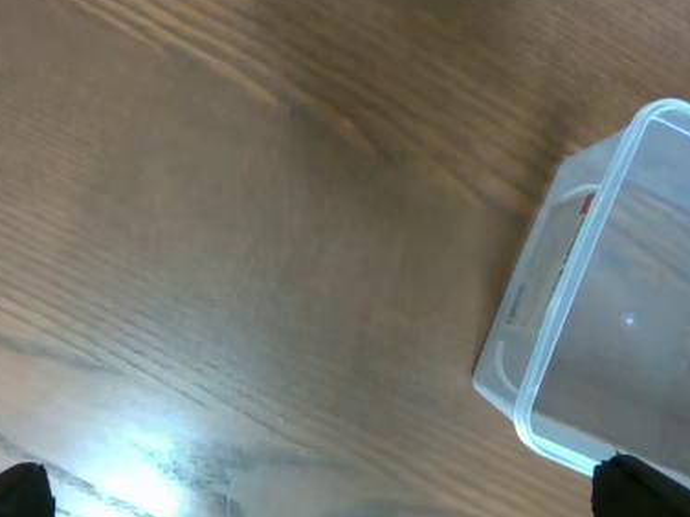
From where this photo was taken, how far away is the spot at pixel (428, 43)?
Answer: Approx. 0.372 m
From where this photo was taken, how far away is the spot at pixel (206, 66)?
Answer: Approx. 0.352 m
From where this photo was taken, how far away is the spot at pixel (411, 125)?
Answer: Approx. 0.369 m
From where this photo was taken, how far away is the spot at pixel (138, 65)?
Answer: Approx. 0.346 m
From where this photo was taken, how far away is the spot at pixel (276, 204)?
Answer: Approx. 0.356 m
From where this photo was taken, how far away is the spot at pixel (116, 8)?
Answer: Approx. 0.345 m
